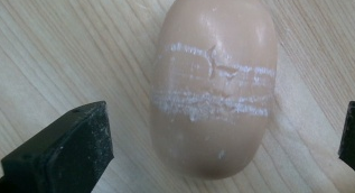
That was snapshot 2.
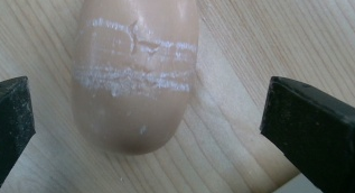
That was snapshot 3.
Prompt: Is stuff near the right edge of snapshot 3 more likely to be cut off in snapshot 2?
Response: Yes.

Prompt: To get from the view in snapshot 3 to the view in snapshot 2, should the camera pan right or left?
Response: Left.

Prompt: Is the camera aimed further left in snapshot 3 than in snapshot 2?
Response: No.

